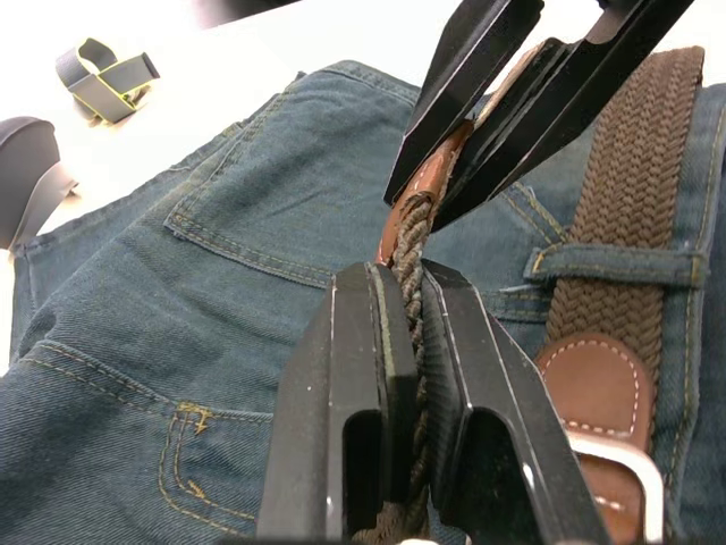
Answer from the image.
distance from camera to the spot at (190, 453) = 17 centimetres
the spot at (179, 118) depth estimate = 44 centimetres
direct distance the spot at (22, 513)–the spot at (179, 118) = 37 centimetres
measured depth of the spot at (22, 513) = 16 centimetres
